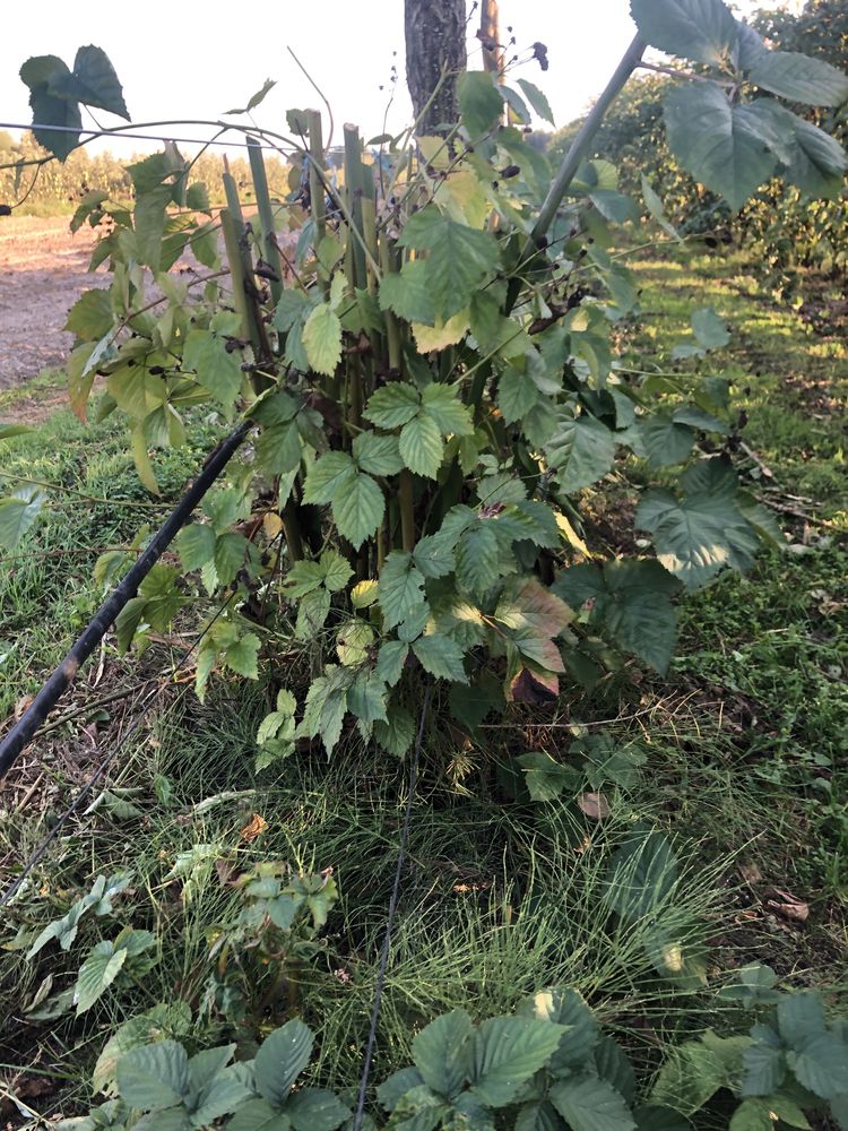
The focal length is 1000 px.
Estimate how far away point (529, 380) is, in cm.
122.6
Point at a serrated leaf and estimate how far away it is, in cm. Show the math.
Position in the image: (718, 140)
Opposite edges: (674, 87), (758, 187)
Size in pixels = √((758 - 674)² + (187 - 87)²) = 131 px
Physical size ≈ 11.0 cm
Depth = focal length × physical size / size in pixels = 1000 × 11.0 / 131 = 84.0 cm
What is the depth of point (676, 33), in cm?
88.1
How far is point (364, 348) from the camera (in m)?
1.238
